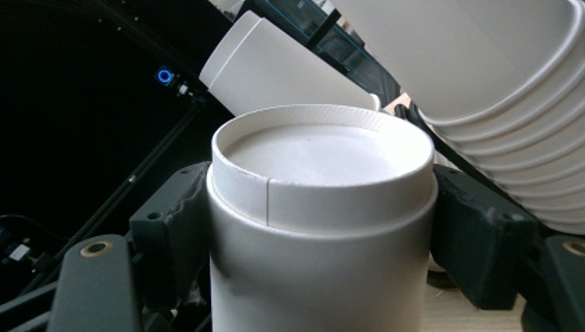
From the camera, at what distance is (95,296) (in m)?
0.052

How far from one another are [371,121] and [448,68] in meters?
0.067

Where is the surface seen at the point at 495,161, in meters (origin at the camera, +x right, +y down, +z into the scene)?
(0.116, -0.002, 0.173)

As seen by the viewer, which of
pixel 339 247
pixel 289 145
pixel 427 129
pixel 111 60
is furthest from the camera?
pixel 111 60

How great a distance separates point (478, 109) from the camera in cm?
15.1

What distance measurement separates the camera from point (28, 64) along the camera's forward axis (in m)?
1.139

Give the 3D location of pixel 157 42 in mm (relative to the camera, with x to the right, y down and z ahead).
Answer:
(-651, -598, 1447)

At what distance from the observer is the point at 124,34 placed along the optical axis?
1.409 metres

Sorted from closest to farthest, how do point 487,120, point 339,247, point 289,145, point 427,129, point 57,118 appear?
point 339,247 → point 289,145 → point 487,120 → point 427,129 → point 57,118

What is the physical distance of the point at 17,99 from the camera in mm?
1084

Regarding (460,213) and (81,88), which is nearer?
(460,213)

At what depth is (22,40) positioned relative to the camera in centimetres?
115.0

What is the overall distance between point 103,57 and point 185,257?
158.3cm

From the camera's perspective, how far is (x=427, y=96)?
166mm

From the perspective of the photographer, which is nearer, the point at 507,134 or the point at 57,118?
the point at 507,134

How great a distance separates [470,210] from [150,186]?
1350mm

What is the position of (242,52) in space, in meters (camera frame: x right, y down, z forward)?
(-0.031, -0.072, 0.189)

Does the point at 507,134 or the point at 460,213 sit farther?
the point at 507,134

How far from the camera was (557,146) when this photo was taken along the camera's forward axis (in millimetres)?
150

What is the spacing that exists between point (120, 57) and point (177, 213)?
1602 mm

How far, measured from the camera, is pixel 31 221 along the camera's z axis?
0.951 m

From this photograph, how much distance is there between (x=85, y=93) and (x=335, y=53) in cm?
125.1
